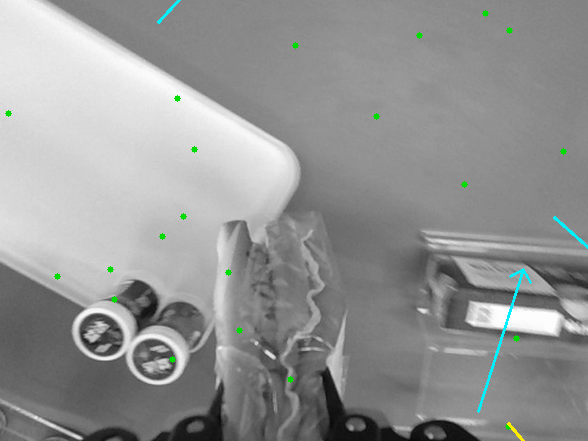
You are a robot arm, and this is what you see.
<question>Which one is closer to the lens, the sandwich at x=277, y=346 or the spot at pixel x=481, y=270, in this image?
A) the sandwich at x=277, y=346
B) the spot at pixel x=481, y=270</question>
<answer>A) the sandwich at x=277, y=346</answer>
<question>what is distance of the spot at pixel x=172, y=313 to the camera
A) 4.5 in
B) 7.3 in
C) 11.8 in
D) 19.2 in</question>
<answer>D) 19.2 in</answer>
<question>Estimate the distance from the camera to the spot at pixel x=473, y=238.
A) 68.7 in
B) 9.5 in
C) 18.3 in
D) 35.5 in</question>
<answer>C) 18.3 in</answer>
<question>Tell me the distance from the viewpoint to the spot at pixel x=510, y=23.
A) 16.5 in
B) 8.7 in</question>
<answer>A) 16.5 in</answer>
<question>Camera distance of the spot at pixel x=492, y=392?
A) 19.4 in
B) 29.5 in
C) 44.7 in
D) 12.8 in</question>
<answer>A) 19.4 in</answer>
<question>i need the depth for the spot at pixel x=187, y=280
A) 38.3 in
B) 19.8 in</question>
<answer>B) 19.8 in</answer>
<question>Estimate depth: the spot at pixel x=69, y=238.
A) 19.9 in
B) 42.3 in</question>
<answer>A) 19.9 in</answer>
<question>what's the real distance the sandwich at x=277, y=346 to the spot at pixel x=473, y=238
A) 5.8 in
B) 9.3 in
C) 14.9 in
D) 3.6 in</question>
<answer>C) 14.9 in</answer>
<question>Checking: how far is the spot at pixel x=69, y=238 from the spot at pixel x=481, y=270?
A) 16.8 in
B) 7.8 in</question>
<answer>A) 16.8 in</answer>
